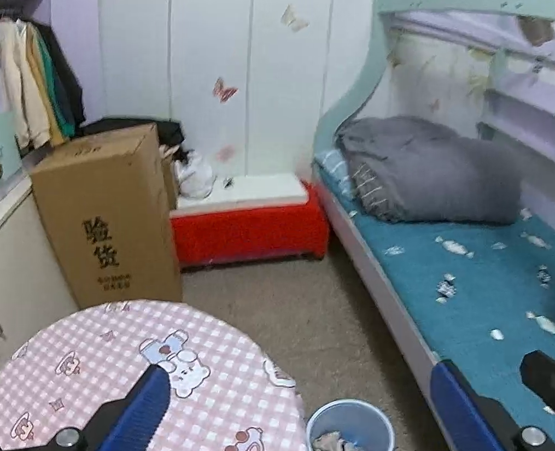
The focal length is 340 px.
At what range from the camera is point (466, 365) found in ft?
2.47

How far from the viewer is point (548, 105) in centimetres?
134.9

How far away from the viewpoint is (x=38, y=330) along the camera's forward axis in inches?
36.33

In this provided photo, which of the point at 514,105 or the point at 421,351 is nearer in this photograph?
the point at 421,351

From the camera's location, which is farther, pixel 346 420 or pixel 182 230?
pixel 182 230

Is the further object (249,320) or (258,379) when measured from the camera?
(249,320)

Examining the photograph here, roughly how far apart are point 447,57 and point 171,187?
1.71m

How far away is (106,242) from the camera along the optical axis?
3.760ft

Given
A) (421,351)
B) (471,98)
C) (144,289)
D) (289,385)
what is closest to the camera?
(289,385)

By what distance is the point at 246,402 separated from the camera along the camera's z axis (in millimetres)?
422

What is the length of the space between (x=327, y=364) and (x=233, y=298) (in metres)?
0.57

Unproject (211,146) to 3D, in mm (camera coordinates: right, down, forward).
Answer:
(-358, -434, 1773)

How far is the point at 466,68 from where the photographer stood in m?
1.70

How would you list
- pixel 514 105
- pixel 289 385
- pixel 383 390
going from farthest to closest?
pixel 514 105, pixel 383 390, pixel 289 385

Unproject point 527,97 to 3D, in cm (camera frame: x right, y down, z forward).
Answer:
(145.2, -83.9, 149.6)

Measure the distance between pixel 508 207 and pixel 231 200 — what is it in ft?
4.45

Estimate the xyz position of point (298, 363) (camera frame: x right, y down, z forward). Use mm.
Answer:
(83, 551, 1273)

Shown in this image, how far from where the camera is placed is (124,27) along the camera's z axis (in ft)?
4.39

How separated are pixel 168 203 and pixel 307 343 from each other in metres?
0.86

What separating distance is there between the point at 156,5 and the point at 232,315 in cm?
156.9

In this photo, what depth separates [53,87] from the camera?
3.450 ft

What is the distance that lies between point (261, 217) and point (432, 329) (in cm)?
97.6

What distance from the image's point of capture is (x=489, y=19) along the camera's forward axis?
1390mm
